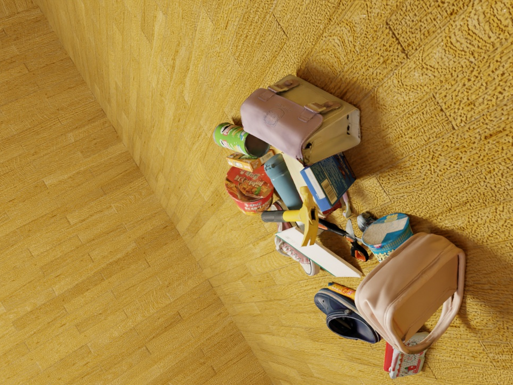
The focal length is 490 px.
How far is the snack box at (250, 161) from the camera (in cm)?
129.6
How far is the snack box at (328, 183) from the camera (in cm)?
93.9
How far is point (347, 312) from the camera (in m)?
1.290
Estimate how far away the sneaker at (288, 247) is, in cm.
138.0
